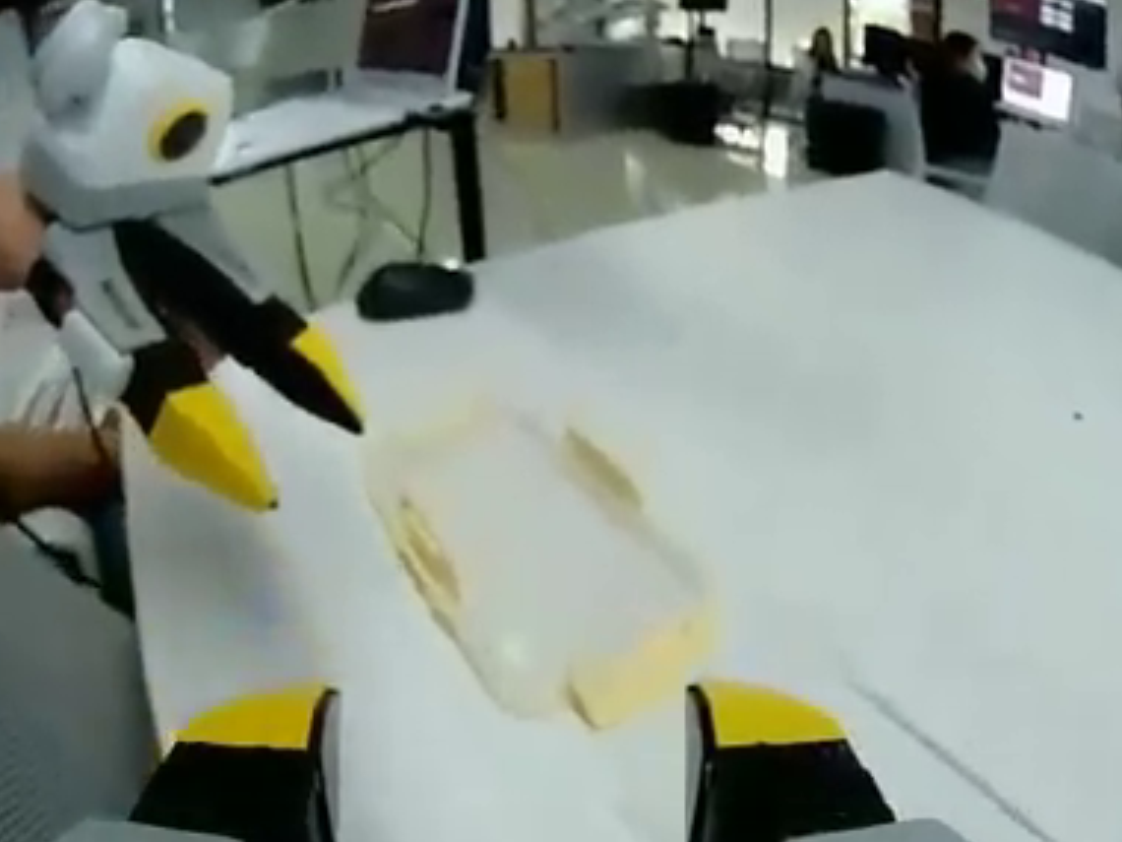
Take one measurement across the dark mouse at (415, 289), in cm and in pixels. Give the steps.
Physical size: about 10.1 cm
Edges: (354, 296), (474, 283)
Size in pixels = sqrt((474 - 354)^2 + (296 - 283)^2) = 121 px
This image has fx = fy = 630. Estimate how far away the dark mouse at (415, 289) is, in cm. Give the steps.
Distance from the camera = focal length * physical size / size in pixels = 630 * 10.1 / 121 = 52.6 cm
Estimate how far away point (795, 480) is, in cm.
31.6
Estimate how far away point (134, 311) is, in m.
0.194
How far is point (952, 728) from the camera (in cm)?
18.1
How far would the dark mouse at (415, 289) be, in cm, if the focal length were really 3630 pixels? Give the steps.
Distance from the camera = focal length * physical size / size in pixels = 3630 * 10.1 / 121 = 303.0 cm
